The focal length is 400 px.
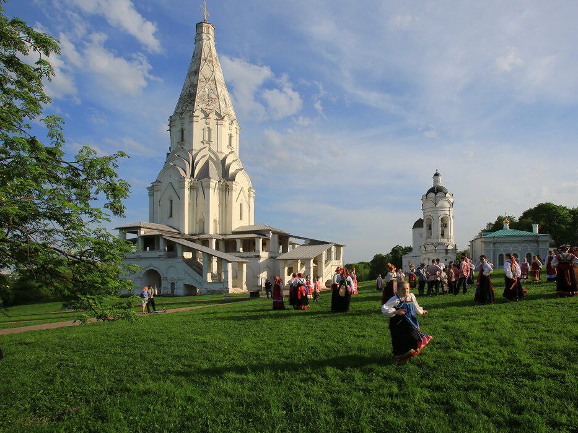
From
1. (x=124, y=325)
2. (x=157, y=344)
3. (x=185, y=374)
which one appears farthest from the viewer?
(x=124, y=325)

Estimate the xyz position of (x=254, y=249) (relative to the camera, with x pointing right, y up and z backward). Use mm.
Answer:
(-3597, -3572, -43713)

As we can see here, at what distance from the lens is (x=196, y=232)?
43.9 meters

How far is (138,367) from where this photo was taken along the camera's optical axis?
780cm

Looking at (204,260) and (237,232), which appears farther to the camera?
(237,232)

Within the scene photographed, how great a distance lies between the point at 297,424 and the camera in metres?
4.86

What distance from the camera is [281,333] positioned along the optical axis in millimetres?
10076

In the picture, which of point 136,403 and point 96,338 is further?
point 96,338

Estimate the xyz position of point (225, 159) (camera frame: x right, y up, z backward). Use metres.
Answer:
(-7.18, 6.52, -46.74)

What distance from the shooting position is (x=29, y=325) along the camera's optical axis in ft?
59.2

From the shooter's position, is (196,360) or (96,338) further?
(96,338)

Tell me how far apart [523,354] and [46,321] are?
19951 mm

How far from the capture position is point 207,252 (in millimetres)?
34660

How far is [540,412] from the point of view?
14.5ft

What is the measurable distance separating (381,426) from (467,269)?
1310 cm

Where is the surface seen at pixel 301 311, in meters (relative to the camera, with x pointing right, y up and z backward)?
(0.49, -3.61, -15.30)

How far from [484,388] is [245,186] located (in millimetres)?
43190

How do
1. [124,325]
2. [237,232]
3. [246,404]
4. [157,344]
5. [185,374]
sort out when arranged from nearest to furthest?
[246,404]
[185,374]
[157,344]
[124,325]
[237,232]

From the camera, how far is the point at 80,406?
20.3 feet

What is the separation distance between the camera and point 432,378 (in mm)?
5683

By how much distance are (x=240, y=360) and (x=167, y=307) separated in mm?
17967

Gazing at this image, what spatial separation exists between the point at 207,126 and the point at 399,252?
38870mm

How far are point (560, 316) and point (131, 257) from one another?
34747 mm
